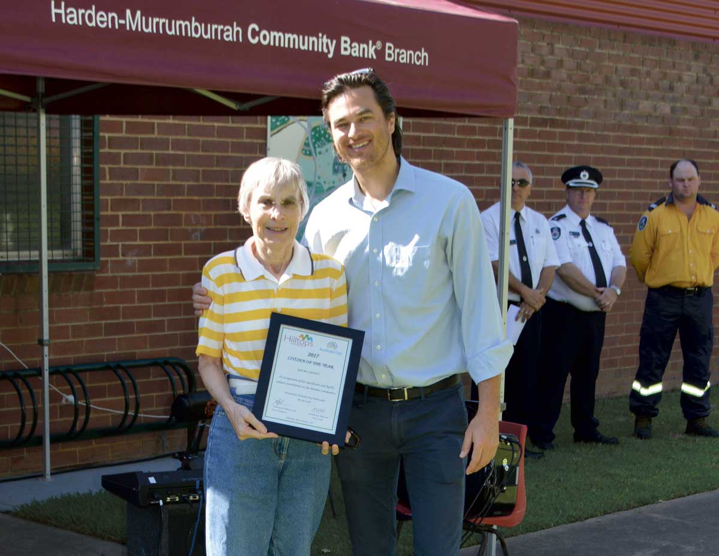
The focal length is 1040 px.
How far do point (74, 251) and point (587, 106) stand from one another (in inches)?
199

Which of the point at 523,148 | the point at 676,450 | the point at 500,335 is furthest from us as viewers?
the point at 523,148

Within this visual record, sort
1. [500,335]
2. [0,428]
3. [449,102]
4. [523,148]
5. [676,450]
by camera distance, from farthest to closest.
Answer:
[523,148]
[676,450]
[0,428]
[449,102]
[500,335]

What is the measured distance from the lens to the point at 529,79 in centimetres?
913

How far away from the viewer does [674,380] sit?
10.5 m

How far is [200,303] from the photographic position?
3.06m

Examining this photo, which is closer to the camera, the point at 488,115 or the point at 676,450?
the point at 488,115

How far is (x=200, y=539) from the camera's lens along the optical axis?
4172 millimetres

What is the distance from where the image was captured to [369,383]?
3197mm

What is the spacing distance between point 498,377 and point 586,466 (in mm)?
4215

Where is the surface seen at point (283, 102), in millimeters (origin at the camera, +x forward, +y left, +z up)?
(5598, 409, 951)

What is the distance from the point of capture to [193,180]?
7.18 m

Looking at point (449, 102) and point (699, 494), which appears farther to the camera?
point (699, 494)

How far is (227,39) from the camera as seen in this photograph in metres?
3.84

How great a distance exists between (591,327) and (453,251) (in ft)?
15.4

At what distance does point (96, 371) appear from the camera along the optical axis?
679 cm

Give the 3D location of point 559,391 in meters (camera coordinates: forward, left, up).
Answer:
(7.48, -1.44, -0.82)

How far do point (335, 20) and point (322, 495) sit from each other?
1.90 m

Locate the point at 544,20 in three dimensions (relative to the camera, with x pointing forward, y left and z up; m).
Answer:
(9.14, -1.63, 2.27)

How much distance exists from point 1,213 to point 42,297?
813 mm

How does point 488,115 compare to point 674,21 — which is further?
point 674,21

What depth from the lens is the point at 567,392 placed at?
31.2ft

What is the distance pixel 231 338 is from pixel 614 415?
655cm
